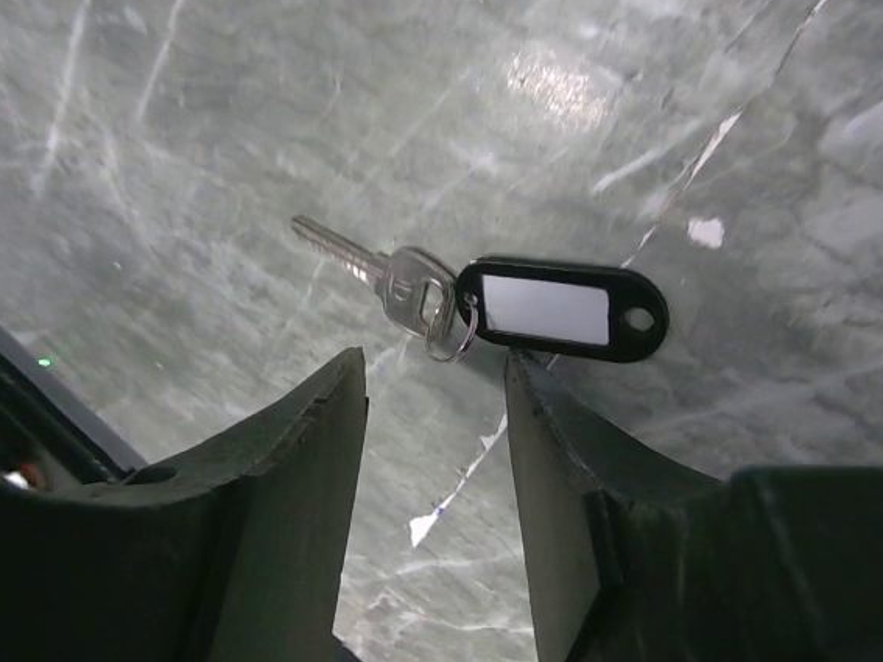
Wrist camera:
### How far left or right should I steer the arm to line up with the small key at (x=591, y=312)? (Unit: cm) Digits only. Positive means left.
-3.5

